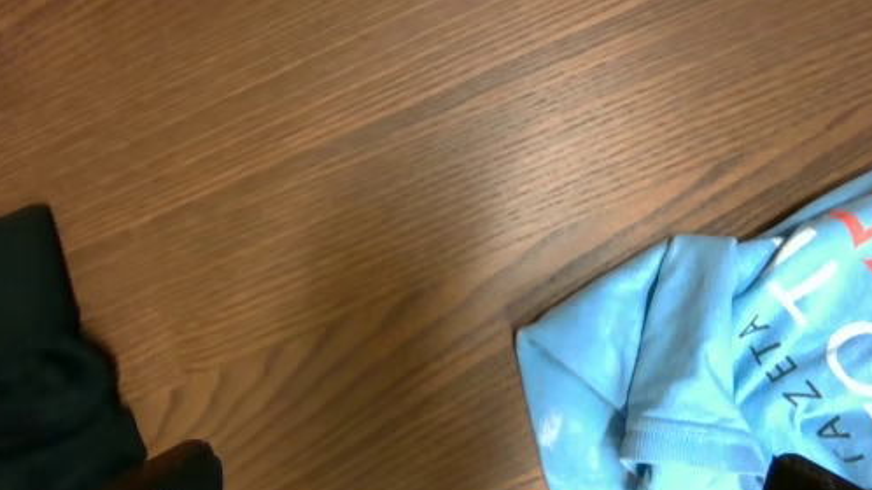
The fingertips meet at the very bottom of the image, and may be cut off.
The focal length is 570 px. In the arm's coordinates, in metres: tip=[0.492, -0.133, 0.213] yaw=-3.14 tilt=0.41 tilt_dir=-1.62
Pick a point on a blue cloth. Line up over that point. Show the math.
Blue cloth: pixel (834, 340)
Spot straight below the gripper: (486, 315)
Error right in the image ≈ 0.183 m
Error up in the image ≈ -0.009 m
Image right, in the arm's axes = (cos(yaw), sin(yaw)) = (cos(-3.14), sin(-3.14)) = (-1.000, -0.002)
Image up, in the arm's axes = (-sin(yaw), cos(yaw)) = (0.002, -1.000)
Move = error right * image right + error up * image up = 0.183 * (-1.000, -0.002) + (-0.009) * (0.002, -1.000) = (-0.183, 0.009) m
New position = tip + move = (0.492, -0.133) + (-0.183, 0.009) = (0.309, -0.124) m
Distance to move = sqrt((-0.183)^2 + 0.009^2) = 0.183 m
Lined up to begin with (within 0.02 m)? 0.183 >= 0.02, so no
